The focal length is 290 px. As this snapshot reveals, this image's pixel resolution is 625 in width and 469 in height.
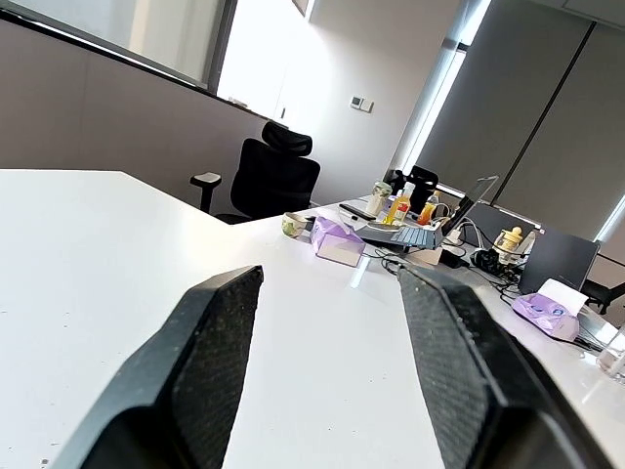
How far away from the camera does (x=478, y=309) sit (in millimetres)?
66

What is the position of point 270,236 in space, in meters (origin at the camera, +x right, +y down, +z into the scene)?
(-0.108, -0.034, 0.607)

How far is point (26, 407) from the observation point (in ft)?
0.581

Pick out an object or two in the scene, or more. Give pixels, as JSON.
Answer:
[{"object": "black chair", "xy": [274, 180]}]

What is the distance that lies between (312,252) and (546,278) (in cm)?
71.5

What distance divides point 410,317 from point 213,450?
0.202 feet

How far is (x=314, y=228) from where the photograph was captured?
641 millimetres

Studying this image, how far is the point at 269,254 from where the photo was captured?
1.727ft

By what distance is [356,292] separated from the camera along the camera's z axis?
0.518 m

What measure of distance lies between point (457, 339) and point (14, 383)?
0.267 metres

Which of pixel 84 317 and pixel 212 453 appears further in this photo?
pixel 84 317

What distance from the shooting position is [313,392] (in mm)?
277

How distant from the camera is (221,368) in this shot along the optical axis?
69 millimetres

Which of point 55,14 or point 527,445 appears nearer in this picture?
point 527,445

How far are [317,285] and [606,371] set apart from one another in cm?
64.1

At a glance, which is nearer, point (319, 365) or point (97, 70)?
point (319, 365)

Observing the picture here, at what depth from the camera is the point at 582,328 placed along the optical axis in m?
0.814

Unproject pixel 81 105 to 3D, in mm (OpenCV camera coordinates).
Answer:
(-775, -478, 949)
